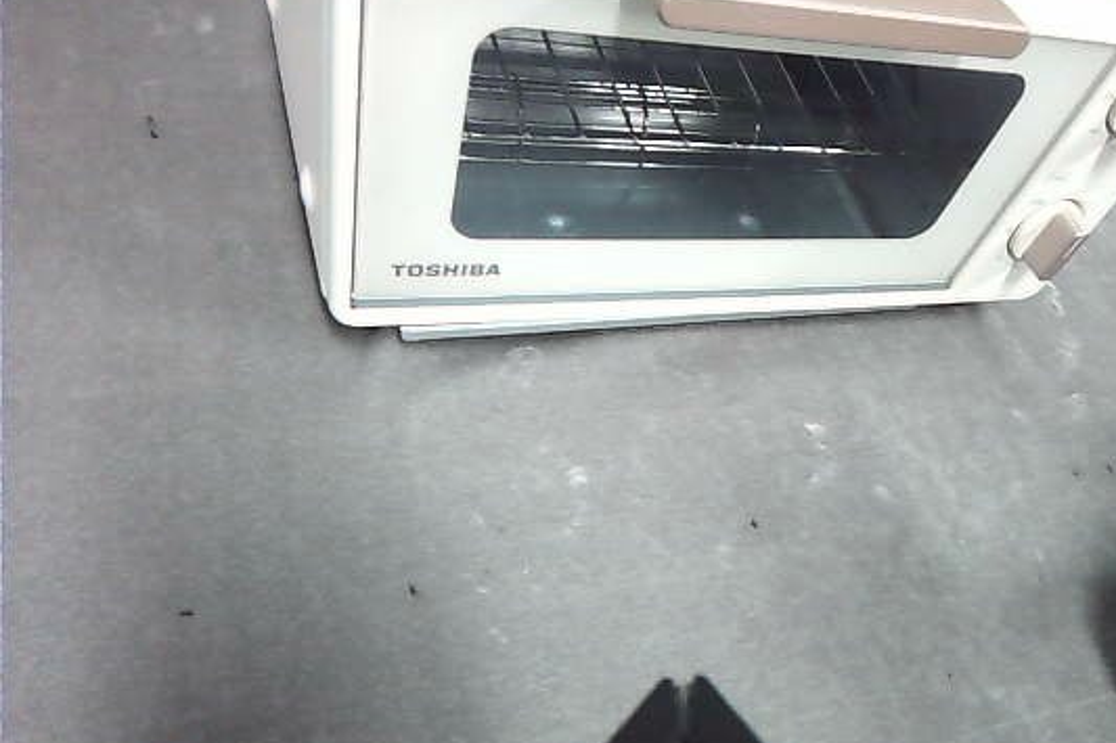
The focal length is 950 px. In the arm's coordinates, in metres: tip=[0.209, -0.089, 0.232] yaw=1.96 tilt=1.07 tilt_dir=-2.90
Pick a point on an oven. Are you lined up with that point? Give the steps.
Oven: pixel (692, 285)
Spot straight below the gripper: below the image
Gap right in the image ≈ 0.044 m
Gap up in the image ≈ 0.281 m
Image right, in the arm's axes = (cos(yaw), sin(yaw)) = (cos(1.96), sin(1.96)) = (-0.379, 0.925)
Image up, in the arm's axes = (-sin(yaw), cos(yaw)) = (-0.925, -0.379)
Move = gap right · image right + gap up · image up = 0.044 · (-0.379, 0.925) + 0.281 · (-0.925, -0.379) = (-0.277, -0.066) m
Target = tip + move = (0.209, -0.089) + (-0.277, -0.066) = (-0.068, -0.155) m
Distance to move = √((-0.277)² + (-0.066)²) = 0.285 m
Lined up (within 0.02 m)? 0.285 ≥ 0.02, so no
